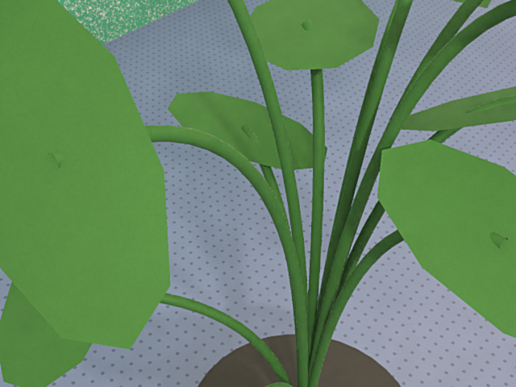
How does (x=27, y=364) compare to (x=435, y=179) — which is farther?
(x=27, y=364)

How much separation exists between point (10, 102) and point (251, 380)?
22.1 cm

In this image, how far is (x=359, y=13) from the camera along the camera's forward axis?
25.0 cm

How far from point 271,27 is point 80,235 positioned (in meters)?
0.133

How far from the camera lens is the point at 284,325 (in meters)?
0.491

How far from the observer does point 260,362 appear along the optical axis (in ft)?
1.156

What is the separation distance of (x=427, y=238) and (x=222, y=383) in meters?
0.176

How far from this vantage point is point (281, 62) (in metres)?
0.230

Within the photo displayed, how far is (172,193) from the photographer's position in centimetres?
59.6

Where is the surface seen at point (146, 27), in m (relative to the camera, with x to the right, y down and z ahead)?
(-0.124, -0.184, 0.822)

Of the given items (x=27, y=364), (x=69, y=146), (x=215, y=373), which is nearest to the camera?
(x=69, y=146)

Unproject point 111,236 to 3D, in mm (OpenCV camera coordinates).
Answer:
(-29, 9, 148)

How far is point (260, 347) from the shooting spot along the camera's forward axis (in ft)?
0.942

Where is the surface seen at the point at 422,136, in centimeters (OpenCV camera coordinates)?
(14.9, -5.1, 66.9)

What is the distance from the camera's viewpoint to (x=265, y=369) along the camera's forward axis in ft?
1.146

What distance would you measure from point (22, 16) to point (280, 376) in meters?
0.191

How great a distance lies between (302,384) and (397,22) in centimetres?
15.6

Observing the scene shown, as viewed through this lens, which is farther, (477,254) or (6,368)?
(6,368)

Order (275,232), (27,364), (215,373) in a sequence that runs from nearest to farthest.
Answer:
(27,364), (215,373), (275,232)

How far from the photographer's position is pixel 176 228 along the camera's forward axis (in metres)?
0.563

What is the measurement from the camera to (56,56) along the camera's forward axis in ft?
0.501

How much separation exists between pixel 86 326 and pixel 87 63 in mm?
53

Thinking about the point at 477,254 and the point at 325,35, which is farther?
the point at 325,35
